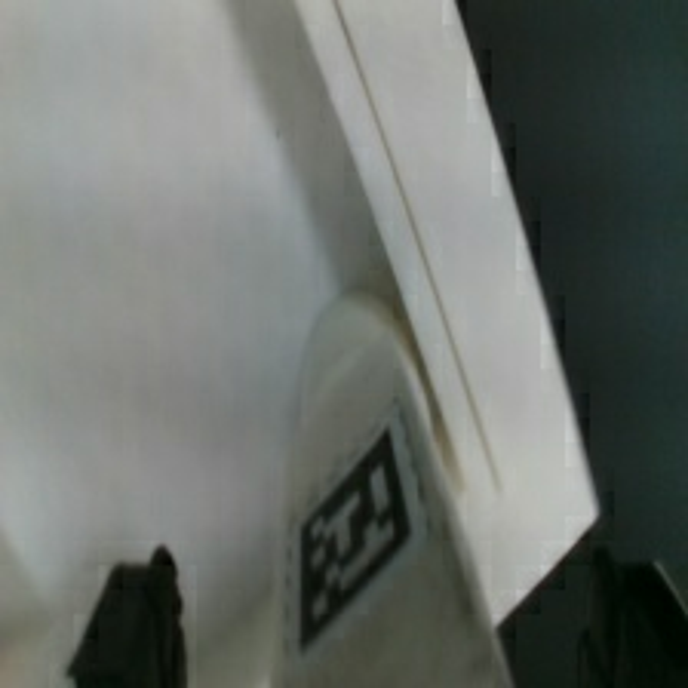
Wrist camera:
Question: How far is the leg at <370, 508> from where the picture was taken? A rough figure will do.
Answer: 3in

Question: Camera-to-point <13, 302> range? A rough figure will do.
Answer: 5in

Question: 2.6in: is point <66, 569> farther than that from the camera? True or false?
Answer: true

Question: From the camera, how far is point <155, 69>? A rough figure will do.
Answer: 5in

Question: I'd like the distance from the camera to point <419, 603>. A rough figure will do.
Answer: 3in

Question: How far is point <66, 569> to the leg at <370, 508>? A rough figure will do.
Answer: 5in

